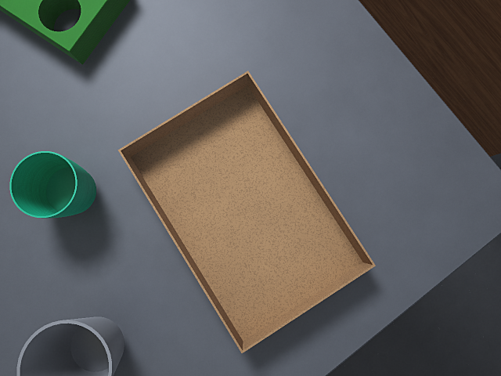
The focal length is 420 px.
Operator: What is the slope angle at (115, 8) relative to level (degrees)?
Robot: 90 deg
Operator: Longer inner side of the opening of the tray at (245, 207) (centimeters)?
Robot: 25.1 cm
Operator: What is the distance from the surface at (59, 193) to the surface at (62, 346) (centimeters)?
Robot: 17.1 cm
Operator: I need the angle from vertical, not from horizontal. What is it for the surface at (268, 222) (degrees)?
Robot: 90 deg
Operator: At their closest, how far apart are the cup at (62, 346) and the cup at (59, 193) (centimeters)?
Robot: 10.2 cm
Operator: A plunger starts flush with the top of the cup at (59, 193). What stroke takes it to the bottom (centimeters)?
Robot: 6.4 cm
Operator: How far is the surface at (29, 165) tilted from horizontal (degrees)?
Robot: 88 deg
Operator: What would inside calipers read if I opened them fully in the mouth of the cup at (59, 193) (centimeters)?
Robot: 6.5 cm
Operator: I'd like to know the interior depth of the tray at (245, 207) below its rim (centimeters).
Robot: 3.9 cm
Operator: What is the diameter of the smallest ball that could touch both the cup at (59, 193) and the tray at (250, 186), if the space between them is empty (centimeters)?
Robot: 4.4 cm
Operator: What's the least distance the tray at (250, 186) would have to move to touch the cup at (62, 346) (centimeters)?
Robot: 10.2 cm
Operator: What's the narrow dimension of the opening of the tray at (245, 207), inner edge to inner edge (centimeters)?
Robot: 16.5 cm
